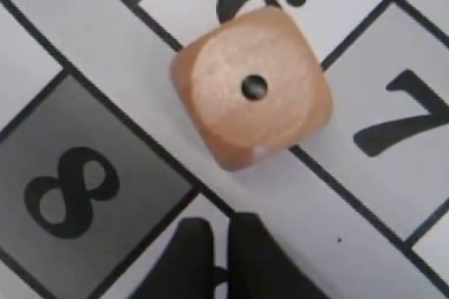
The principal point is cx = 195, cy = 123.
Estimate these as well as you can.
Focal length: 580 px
- How is the die positioned relative to the camera? Give its x, y, z in centimeters, where the axes are x right, y down, z forward.
= 1.1, -0.8, 11.9
